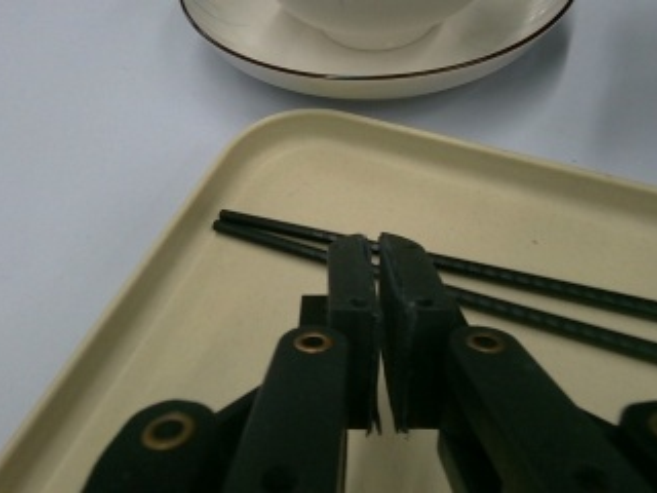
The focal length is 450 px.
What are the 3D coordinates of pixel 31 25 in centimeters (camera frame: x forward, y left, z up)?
(24.3, 16.4, 12.2)

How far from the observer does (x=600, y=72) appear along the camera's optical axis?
187 mm

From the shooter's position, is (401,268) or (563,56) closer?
(401,268)

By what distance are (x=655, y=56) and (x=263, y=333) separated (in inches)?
7.85

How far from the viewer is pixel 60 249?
164mm

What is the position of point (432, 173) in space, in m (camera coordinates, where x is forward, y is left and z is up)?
(0.165, -0.038, 0.027)

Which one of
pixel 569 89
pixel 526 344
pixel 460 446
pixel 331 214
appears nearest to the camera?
pixel 460 446

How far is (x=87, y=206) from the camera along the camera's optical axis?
6.84 inches

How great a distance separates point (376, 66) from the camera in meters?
0.191

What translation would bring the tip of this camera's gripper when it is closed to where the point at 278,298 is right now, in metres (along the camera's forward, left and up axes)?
(0.031, 0.025, -0.009)

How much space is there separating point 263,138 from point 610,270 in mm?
128

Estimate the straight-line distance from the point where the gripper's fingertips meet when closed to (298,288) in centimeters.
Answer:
3.7

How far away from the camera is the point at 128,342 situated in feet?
0.455

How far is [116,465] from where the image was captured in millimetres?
49

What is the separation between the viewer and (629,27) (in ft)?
0.655

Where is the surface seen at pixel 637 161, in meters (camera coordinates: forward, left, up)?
(0.164, -0.114, 0.031)

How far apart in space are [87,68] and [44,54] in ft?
0.105

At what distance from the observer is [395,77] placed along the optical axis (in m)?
0.154

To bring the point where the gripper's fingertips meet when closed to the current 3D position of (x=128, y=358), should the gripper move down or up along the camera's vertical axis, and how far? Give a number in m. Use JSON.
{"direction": "down", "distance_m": 0.027}

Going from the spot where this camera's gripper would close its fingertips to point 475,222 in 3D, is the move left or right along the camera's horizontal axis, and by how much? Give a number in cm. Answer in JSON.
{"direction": "right", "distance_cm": 4.2}

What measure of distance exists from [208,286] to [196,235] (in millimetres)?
20

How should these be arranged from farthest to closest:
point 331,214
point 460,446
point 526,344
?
point 331,214, point 526,344, point 460,446

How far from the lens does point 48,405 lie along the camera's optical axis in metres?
0.124

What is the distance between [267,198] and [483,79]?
10.7 cm

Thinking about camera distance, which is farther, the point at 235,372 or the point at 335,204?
the point at 335,204

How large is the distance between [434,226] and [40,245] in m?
0.145

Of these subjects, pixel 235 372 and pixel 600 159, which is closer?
pixel 235 372
